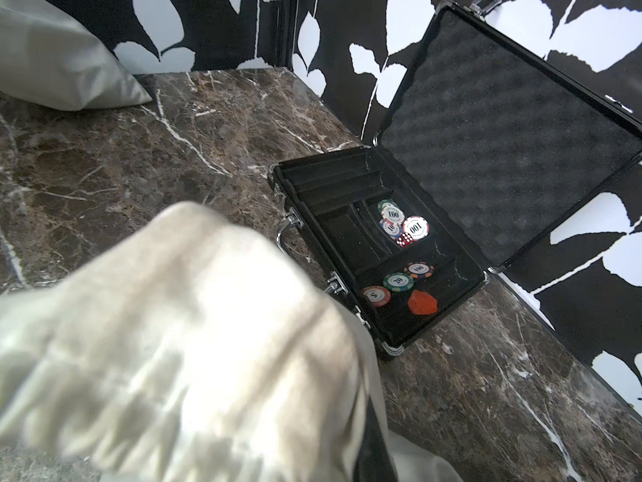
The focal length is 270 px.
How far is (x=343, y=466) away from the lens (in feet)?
0.21

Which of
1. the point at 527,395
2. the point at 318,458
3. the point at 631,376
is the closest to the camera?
the point at 318,458

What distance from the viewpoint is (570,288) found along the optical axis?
0.37 m

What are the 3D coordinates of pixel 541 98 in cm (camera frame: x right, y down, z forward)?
(25.5, -15.3, 29.5)

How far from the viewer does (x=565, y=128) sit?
28.2 cm

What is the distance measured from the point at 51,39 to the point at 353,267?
0.45 meters

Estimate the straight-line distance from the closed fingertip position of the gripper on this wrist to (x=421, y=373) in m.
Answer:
0.26

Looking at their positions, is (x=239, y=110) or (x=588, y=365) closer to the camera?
(x=588, y=365)

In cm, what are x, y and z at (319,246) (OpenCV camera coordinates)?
(-0.1, 0.7, 34.0)

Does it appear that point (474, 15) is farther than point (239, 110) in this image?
No

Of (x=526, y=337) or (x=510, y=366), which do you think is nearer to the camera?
(x=510, y=366)

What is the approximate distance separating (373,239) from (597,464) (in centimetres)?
36.1

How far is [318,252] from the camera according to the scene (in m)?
0.35

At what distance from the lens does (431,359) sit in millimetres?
317

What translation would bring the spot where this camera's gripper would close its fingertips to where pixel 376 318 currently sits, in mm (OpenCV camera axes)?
(53, 27, 196)

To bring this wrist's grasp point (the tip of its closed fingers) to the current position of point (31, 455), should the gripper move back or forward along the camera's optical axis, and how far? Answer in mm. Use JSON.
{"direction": "forward", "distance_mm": 120}

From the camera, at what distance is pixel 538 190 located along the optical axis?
313mm

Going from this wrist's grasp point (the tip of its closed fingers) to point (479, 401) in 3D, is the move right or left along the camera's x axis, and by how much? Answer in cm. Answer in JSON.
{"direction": "right", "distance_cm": 17.8}

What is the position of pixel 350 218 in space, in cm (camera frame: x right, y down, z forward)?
(4.7, -3.1, 41.3)

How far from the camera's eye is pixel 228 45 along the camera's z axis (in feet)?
2.02

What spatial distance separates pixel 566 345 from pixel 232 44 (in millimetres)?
828

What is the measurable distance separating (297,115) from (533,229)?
0.46m

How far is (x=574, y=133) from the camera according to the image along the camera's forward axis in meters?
0.28

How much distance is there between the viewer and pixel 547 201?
0.31 meters

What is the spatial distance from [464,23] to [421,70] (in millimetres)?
74

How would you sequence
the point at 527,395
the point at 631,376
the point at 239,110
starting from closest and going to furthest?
the point at 527,395 → the point at 631,376 → the point at 239,110

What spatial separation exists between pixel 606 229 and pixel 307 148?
18.18 inches
